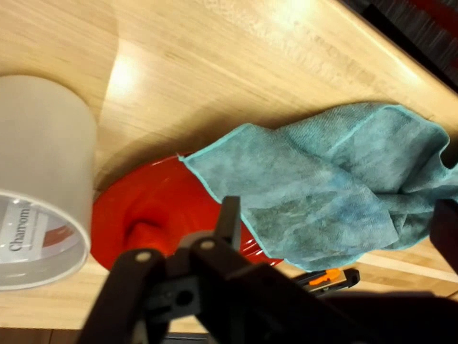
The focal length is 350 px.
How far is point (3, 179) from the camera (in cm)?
17.6
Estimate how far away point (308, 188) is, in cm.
34.5
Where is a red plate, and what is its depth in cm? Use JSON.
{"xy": [193, 191], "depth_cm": 37.0}
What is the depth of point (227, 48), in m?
0.27
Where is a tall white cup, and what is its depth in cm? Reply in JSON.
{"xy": [28, 139], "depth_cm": 20.3}
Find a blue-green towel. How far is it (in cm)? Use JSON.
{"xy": [319, 191], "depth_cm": 35.7}
